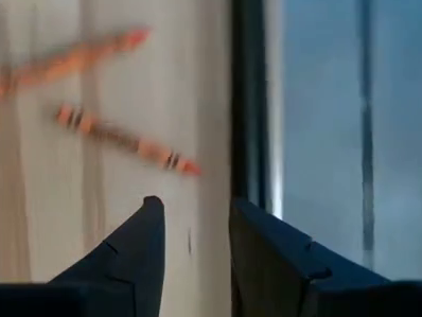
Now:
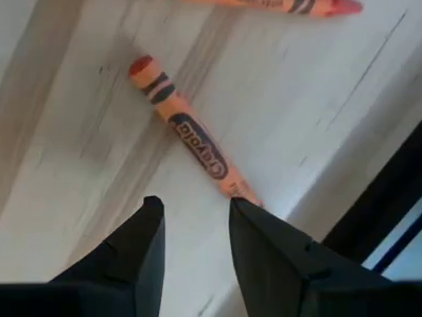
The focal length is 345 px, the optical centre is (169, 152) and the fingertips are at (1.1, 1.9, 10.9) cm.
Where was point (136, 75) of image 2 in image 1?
[60, 117]
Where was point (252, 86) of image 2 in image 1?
[124, 92]
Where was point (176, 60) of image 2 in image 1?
[76, 100]
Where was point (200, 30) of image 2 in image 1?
[80, 83]
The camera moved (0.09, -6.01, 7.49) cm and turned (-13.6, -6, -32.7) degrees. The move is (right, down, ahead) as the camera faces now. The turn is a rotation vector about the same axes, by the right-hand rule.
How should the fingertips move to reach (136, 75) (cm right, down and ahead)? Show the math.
Same point in image 1: (60, 117)
Lens distortion: small
Without the rotation = (60, 117) rotated by (13.6, 6, 32.7) degrees = (152, -10)
Parallax in y = -10 − 75 = -85 px
Pixels from centre = -10 − 152 = -162 px
Depth = (focal length × move down − pixels from centre × move ahead) / parallax = (345 × (-6.01) − (-162) × 7.49) / (-85) = (-2073.45 − (-1213.38)) / (-85) = -860.07 / (-85) = 10.1 cm
Right of the camera = (x − centre x) × depth / focal length = (136 − 169) × 10.1 / 345 = -1.0 cm
Down from the camera = (y − centre y) × depth / focal length = (75 − 152) × 10.1 / 345 = -2.3 cm
Offset = (right, down, depth) − fingertips = (-1.0, -2.3, 10.1) − (1.1, 1.9, 10.9) = (-2.1, -4.2, -0.8) cm
Is that point where the fingertips would close? no
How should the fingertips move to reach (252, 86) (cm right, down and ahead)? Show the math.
Same point in image 1: (124, 92)
Lens distortion: small
Without the rotation = (124, 92) rotated by (13.6, 6, 32.7) degrees = (223, 1)
Parallax in y = 1 − 86 = -85 px
Pixels from centre = 1 − 152 = -151 px
Depth = (focal length × move down − pixels from centre × move ahead) / parallax = (345 × (-6.01) − (-151) × 7.49) / (-85) = (-2073.45 − (-1130.99)) / (-85) = -942.46 / (-85) = 11.1 cm
Right of the camera = (x − centre x) × depth / focal length = (252 − 169) × 11.1 / 345 = 2.7 cm
Down from the camera = (y − centre y) × depth / focal length = (86 − 152) × 11.1 / 345 = -2.1 cm
Offset = (right, down, depth) − fingertips = (2.7, -2.1, 11.1) − (1.1, 1.9, 10.9) = (1.6, -4.0, 0.2) cm
Is that point where the fingertips would close? no
